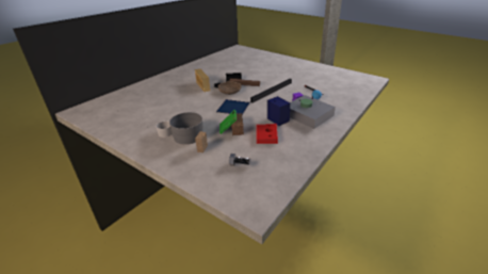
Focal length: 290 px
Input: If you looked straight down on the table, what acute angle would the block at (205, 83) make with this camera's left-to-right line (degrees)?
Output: 65
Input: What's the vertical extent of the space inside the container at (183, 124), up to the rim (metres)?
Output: 0.057
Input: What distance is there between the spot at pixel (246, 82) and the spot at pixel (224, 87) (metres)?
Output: 0.100
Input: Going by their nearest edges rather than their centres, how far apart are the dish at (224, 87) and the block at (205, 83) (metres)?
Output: 0.035
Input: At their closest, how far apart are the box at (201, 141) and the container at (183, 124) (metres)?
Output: 0.021
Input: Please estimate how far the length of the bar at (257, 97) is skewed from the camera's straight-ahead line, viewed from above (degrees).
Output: 46
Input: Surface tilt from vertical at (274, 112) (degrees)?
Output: 0
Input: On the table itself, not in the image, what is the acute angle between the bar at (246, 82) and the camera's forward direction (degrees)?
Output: 76
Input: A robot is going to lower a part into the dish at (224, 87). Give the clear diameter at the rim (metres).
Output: 0.087
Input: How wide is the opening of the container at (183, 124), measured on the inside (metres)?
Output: 0.097
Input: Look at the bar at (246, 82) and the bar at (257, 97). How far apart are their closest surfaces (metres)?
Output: 0.073
